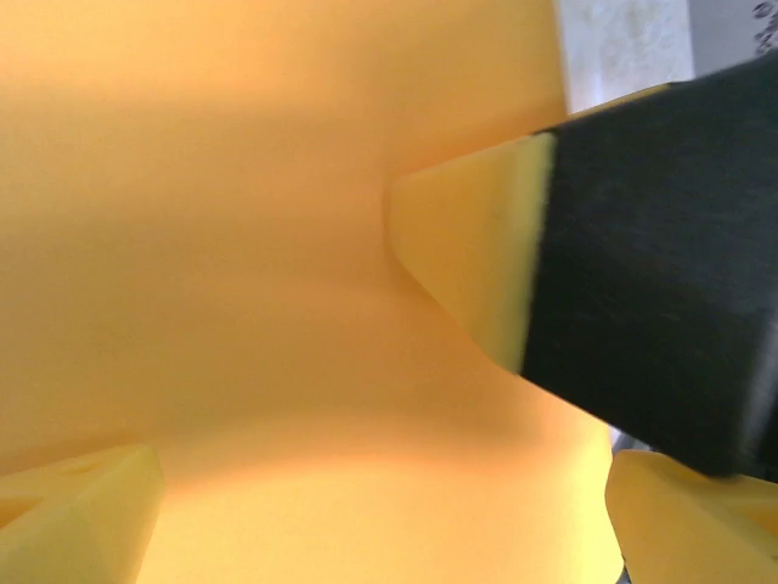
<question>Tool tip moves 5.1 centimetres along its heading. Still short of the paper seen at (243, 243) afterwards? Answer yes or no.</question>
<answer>No</answer>
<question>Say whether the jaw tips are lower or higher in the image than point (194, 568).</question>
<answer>Higher</answer>
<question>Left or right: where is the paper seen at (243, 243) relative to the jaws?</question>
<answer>Left</answer>
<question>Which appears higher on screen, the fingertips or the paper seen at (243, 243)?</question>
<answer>The paper seen at (243, 243)</answer>
